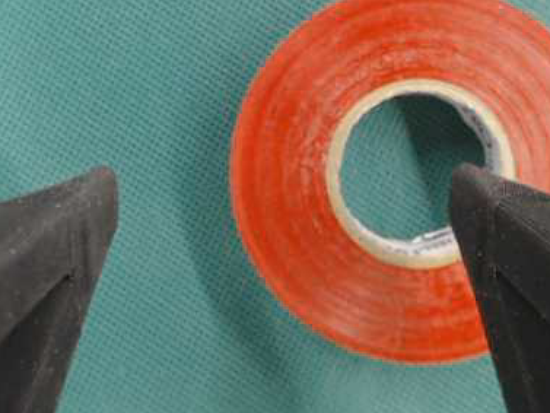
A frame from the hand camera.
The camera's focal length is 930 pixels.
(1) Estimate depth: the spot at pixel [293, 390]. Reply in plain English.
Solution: The spot at pixel [293, 390] sits 8.0 inches from the camera.
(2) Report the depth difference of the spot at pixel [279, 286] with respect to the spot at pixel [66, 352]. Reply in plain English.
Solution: The spot at pixel [279, 286] is farther from the camera than the spot at pixel [66, 352] by 1.5 inches.
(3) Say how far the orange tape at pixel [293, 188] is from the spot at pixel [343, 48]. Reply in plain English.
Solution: The distance separating the orange tape at pixel [293, 188] and the spot at pixel [343, 48] is roughly 1.1 inches.
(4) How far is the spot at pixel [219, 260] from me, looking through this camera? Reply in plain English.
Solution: The spot at pixel [219, 260] lies at roughly 7.9 inches from the camera.
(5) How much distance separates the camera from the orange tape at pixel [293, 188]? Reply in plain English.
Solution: Measured from the camera, the orange tape at pixel [293, 188] is 7.1 inches away.
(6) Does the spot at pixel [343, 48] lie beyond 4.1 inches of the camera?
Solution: yes
